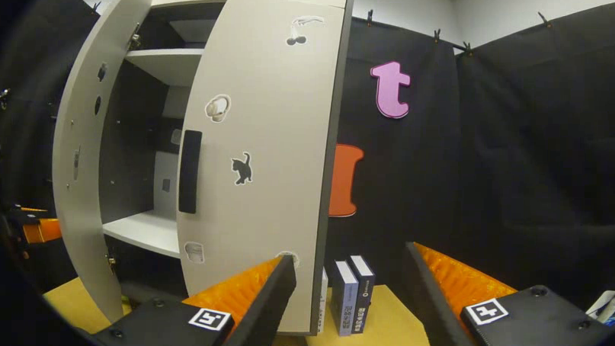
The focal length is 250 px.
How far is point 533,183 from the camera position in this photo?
2.079 ft

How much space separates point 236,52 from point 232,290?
1.413 ft

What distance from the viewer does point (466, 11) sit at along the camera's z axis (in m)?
1.368

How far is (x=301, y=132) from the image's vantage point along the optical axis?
0.410 m

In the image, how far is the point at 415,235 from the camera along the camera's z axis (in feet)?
3.212

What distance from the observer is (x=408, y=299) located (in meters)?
0.988

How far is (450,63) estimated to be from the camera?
966 millimetres

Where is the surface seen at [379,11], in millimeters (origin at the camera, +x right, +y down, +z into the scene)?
(525, -1450, 1457)

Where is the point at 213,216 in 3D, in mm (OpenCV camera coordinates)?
(-162, 87, 392)

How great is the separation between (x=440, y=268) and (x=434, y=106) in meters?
1.088

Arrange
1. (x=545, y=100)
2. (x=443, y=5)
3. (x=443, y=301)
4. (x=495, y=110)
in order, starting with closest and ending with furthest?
(x=443, y=301)
(x=545, y=100)
(x=495, y=110)
(x=443, y=5)

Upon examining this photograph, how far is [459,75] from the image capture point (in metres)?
0.996

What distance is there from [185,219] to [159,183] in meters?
0.428

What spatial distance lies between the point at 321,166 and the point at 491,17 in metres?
2.081

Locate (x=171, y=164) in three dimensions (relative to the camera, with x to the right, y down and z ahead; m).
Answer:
(-0.449, -0.018, 0.713)

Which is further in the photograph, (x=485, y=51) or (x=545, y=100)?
(x=485, y=51)

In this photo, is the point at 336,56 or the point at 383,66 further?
the point at 383,66

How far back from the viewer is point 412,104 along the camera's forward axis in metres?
0.962

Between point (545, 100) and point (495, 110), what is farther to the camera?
point (495, 110)

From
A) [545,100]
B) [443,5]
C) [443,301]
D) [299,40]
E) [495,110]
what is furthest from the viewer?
[443,5]

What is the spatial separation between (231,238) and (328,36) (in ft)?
1.529

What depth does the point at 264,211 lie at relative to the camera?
406 mm

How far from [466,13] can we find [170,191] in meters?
2.592
